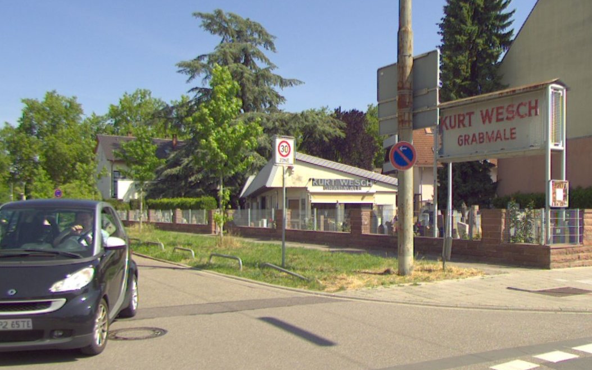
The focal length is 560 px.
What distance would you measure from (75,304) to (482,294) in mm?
6655

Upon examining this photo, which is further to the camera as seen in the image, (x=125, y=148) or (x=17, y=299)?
(x=125, y=148)

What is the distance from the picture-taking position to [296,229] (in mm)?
23609

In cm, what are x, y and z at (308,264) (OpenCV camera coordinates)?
(32, 187, 1362)

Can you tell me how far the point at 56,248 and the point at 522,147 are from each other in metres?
12.4

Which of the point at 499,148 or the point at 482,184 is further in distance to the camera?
the point at 482,184

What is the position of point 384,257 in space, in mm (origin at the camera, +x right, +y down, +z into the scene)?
(2629, 2044, 16195)

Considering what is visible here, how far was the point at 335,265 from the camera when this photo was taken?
13.2m

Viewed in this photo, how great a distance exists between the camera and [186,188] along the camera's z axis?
6312cm

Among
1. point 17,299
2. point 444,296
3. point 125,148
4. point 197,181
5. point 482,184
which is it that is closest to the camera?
point 17,299

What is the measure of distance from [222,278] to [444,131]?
9.07 metres

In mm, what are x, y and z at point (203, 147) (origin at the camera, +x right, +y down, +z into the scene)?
(-3041, -1204, 18882)

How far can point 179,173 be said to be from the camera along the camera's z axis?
200ft

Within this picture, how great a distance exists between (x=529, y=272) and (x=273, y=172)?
17.6m

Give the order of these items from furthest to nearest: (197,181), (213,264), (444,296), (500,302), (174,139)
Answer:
(174,139), (197,181), (213,264), (444,296), (500,302)

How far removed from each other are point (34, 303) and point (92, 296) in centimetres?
54

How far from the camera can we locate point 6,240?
6.77m

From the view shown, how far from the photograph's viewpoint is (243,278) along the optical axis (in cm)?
1180

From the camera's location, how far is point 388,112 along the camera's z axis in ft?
41.5

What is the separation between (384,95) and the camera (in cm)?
1277

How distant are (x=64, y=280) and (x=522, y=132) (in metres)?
12.9

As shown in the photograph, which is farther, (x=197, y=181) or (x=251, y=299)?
(x=197, y=181)

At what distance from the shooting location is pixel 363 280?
418 inches
